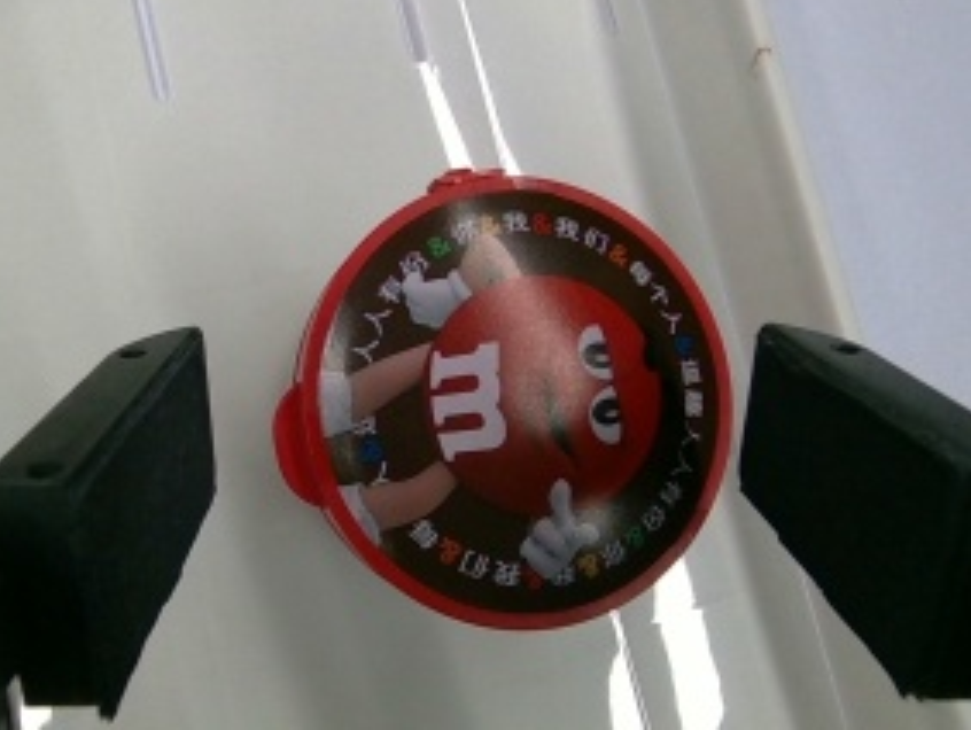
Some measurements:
Determine whether the round red candy tin seen at (x=500, y=428) is narrower than 10 cm.
(A) No
(B) Yes
-> B
